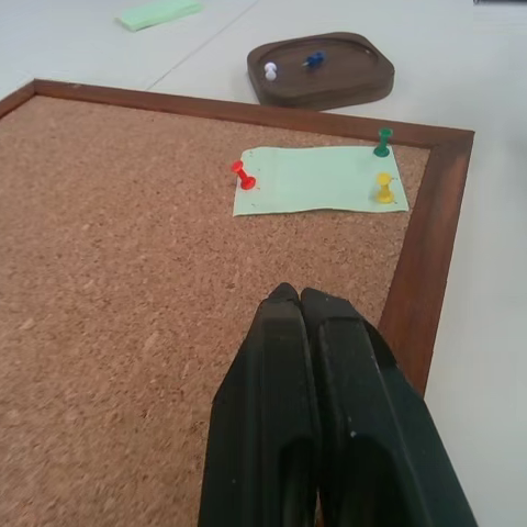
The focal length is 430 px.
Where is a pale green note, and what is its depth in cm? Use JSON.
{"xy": [300, 180], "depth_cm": 19.9}
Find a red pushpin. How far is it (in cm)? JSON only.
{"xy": [246, 180], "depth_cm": 19.8}
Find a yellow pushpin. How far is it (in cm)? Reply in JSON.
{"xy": [385, 197], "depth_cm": 18.3}
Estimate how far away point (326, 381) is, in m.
0.065
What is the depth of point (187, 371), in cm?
13.7
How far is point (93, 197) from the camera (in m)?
0.205
